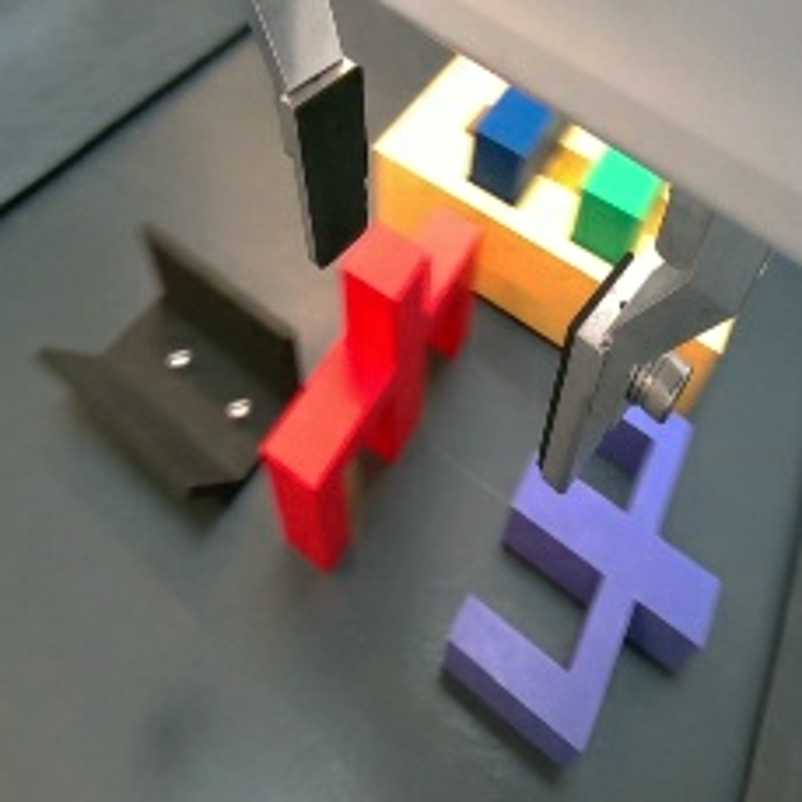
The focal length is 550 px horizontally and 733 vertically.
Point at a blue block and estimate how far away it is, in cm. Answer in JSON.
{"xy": [516, 134], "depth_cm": 32.9}
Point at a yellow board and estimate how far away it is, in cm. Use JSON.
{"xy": [527, 267], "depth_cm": 34.3}
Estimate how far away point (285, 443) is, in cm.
24.5
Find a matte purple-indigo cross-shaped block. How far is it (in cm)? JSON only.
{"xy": [635, 586], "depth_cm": 26.2}
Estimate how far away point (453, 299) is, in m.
0.326
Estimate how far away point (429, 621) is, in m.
0.282
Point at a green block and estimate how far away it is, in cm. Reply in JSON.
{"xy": [618, 197], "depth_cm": 30.6}
